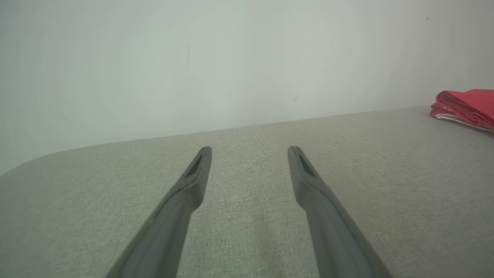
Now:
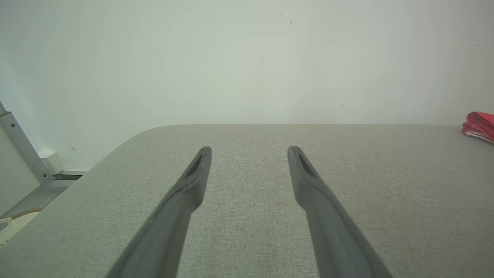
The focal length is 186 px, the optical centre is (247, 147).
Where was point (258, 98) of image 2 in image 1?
[192, 97]
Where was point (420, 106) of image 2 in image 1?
[375, 89]
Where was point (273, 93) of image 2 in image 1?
[210, 89]
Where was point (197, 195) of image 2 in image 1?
on the gripper
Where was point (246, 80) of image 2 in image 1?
[171, 74]
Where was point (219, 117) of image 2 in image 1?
[144, 128]
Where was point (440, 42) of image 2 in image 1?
[390, 16]
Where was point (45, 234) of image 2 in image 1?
out of view
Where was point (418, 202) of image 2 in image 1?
[438, 249]
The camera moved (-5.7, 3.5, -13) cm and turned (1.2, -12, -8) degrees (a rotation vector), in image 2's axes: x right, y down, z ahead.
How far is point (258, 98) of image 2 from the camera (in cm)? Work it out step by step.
Match in image 1: (192, 97)
Lens distortion: small
With the camera's turn undone = (192, 97) rotated by (-1.2, 12, 8) degrees = (239, 99)
Parallax in x = 239 - 258 = -19 px
Pixels from centre = 239 - 247 = -8 px
Depth = (focal length × move right - pixels from centre × move ahead) / parallax = (186 × (-5.7) - (-8) × (-13)) / (-19) = (-1060.2 - 104) / (-19) = -1164.2 / (-19) = 61.3 cm
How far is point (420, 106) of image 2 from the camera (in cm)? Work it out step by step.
Match in image 1: (375, 89)
Lens distortion: too large to triangulate
Depth by eye ≈ 60.6 cm
